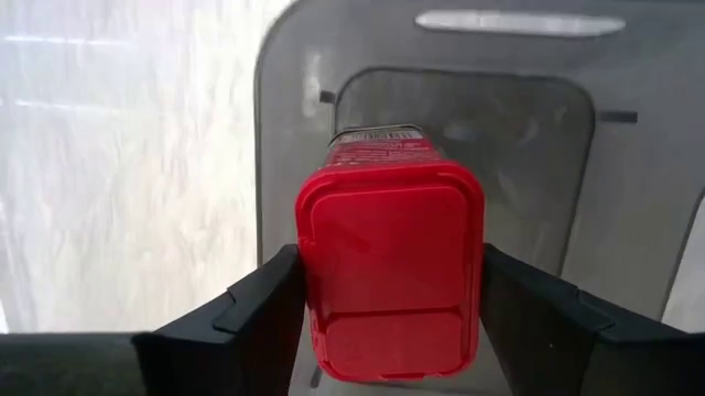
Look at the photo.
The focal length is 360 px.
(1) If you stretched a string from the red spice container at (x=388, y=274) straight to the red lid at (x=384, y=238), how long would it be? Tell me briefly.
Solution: About 0.4 in.
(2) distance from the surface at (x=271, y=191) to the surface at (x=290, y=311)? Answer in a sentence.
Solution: The distance is about 4.1 in.
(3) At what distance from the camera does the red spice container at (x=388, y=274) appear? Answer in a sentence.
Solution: The camera is 3.7 in from the red spice container at (x=388, y=274).
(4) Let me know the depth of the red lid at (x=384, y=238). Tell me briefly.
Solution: Close to 3.6 in.
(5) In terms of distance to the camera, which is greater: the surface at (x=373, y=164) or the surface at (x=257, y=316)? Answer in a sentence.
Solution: The farther one is the surface at (x=373, y=164).
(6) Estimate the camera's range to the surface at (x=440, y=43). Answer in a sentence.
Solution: It's about 6.2 in away.
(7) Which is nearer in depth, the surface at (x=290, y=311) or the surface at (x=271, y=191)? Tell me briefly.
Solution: Closer: the surface at (x=290, y=311)
